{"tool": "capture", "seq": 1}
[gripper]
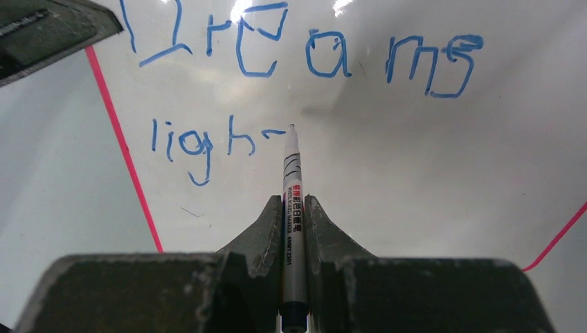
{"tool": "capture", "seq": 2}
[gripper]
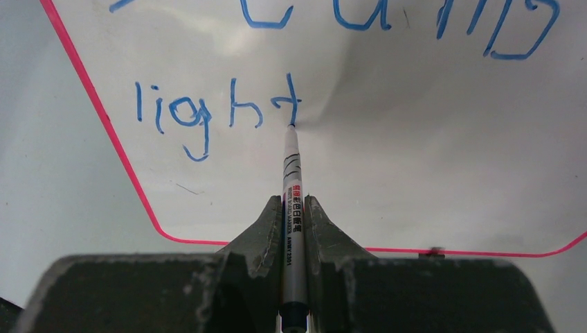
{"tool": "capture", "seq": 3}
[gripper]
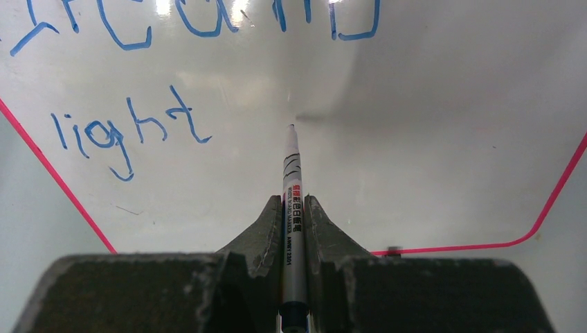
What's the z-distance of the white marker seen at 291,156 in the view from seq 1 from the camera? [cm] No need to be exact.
17 cm
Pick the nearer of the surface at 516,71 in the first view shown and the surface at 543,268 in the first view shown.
the surface at 516,71 in the first view shown
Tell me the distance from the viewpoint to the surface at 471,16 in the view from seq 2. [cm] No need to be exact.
15 cm
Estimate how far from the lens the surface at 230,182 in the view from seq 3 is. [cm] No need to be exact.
25 cm
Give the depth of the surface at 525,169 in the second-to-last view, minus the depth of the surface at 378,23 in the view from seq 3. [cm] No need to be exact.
5 cm
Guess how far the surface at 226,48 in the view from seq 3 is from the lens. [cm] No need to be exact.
18 cm
